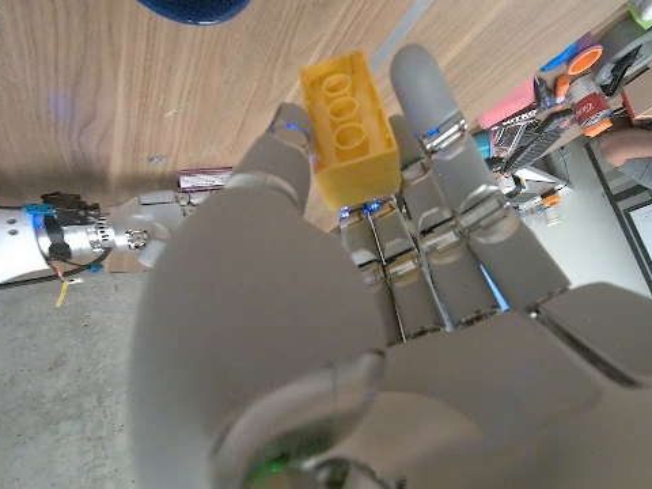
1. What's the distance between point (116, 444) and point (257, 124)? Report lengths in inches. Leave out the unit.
28.2
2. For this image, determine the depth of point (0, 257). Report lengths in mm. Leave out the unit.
371
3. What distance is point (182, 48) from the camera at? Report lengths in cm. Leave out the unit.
32.9
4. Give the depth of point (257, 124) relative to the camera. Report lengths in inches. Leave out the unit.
17.5
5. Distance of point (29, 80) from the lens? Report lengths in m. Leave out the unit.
0.331
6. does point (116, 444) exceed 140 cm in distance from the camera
no
